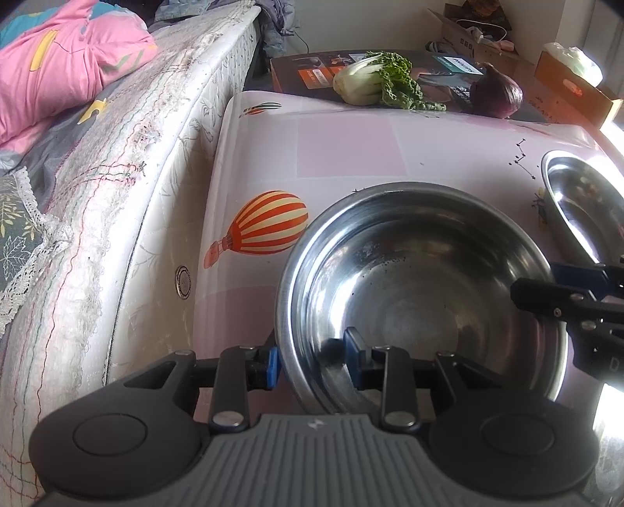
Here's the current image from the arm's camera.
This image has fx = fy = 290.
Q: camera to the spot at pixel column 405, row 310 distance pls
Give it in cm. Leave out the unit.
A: 16.7
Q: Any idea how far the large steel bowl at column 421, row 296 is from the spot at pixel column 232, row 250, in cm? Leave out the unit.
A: 14.2
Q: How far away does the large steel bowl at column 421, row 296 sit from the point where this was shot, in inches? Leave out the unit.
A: 6.7
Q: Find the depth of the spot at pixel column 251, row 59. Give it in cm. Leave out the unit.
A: 89.1
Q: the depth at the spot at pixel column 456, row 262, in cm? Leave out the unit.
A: 17.5
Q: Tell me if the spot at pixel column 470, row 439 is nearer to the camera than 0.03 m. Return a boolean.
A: False
